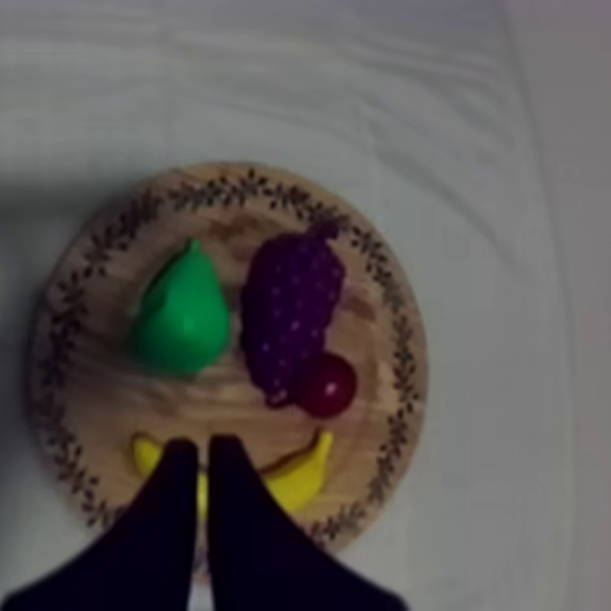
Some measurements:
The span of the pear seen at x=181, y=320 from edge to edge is 71 millimetres.
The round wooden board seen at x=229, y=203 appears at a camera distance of 454 millimetres.
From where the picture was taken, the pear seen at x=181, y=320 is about 386 millimetres away.
